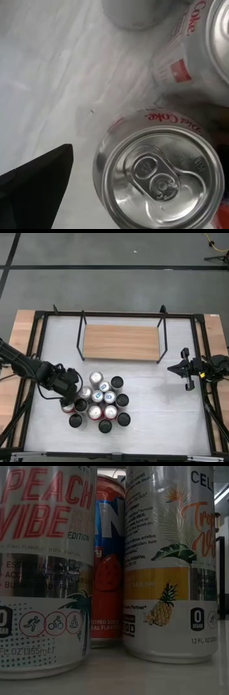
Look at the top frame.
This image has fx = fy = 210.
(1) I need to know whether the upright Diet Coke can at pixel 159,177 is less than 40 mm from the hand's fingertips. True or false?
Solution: true
